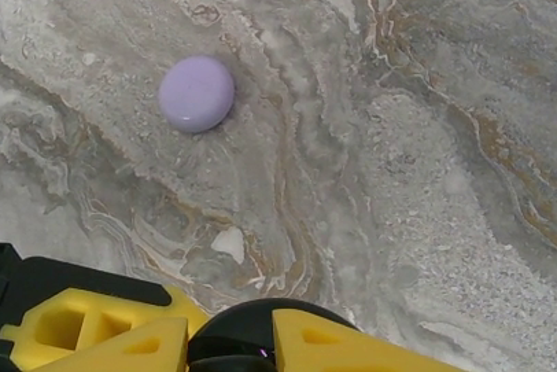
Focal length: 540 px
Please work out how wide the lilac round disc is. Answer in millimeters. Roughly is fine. 48
